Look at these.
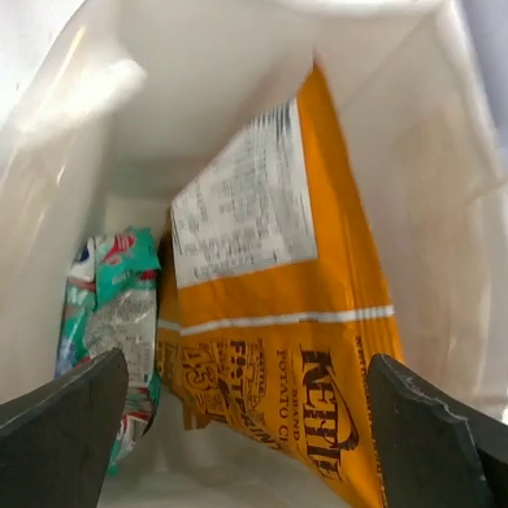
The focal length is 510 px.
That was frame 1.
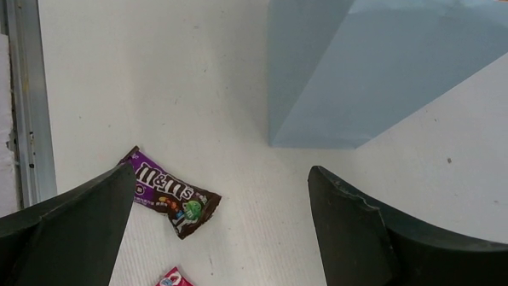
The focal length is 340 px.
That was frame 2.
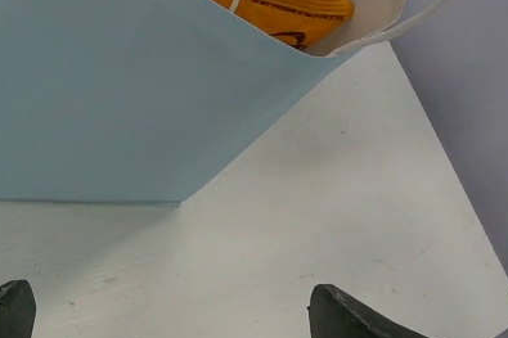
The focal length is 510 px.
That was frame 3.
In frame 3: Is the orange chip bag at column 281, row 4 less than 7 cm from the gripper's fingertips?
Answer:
No
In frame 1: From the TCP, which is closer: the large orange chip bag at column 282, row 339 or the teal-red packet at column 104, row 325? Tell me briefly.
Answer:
the large orange chip bag
